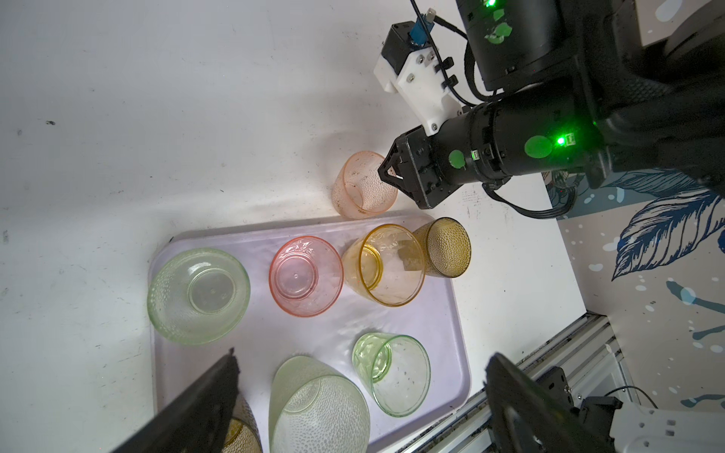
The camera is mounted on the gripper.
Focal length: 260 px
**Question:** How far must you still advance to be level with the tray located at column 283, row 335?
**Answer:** Roughly 15.4 centimeters.

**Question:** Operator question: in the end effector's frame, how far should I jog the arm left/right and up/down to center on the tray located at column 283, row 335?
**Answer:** Left 9.0 centimeters, down 16.2 centimeters.

